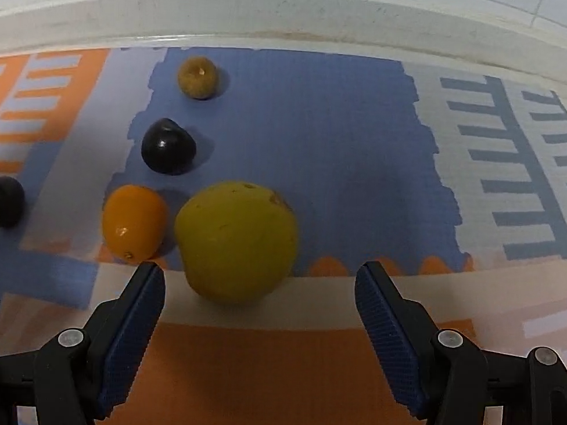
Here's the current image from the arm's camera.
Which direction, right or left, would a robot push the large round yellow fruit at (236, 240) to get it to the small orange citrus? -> left
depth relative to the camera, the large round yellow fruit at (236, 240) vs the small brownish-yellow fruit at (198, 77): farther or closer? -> closer
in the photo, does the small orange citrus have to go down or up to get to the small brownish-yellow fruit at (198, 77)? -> up
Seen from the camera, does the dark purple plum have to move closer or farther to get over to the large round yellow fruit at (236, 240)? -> closer
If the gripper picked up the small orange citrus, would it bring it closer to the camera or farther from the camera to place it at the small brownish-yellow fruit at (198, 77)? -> farther
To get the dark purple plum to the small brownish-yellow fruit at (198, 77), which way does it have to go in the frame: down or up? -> up
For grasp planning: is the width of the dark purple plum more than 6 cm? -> no
